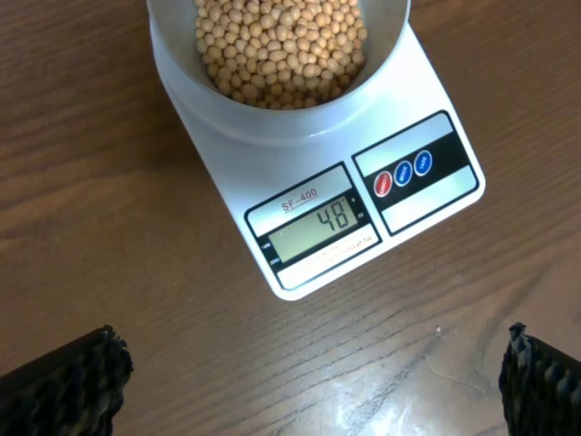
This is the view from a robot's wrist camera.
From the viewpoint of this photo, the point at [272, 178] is 9.2 inches away.
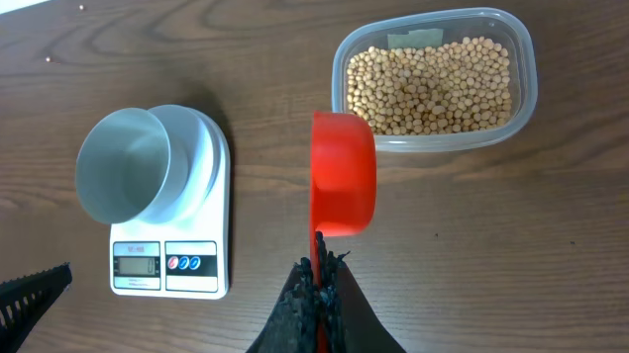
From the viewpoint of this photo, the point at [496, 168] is 12.0 inches away.
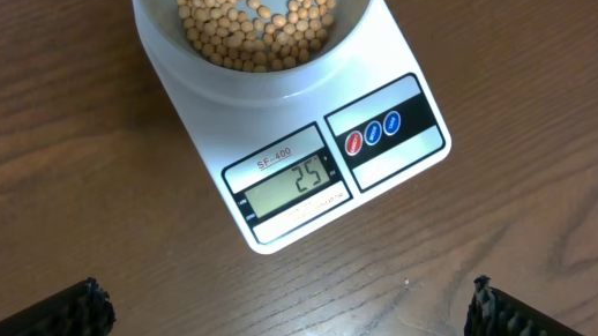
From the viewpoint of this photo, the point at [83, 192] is 9.4 inches away.
